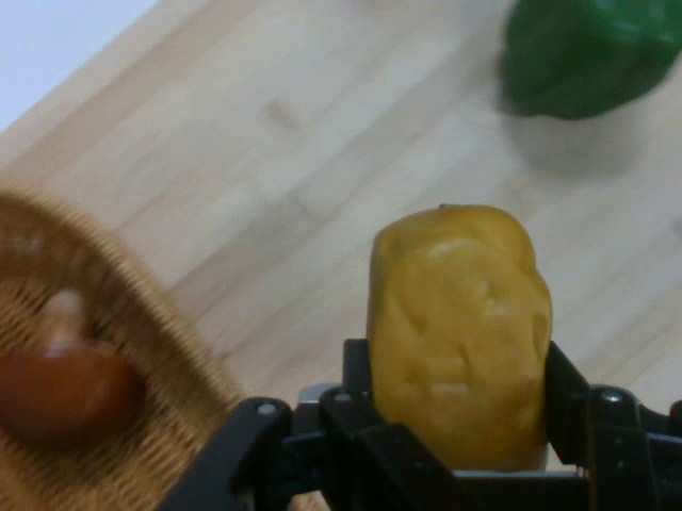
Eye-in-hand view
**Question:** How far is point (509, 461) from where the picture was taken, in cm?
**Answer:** about 14.8 centimetres

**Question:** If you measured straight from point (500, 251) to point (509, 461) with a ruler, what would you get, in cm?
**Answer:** about 4.9 centimetres

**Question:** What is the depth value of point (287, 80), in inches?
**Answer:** about 14.3 inches

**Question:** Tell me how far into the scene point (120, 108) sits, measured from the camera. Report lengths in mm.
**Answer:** about 367 millimetres

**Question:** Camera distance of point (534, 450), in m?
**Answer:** about 0.151 metres

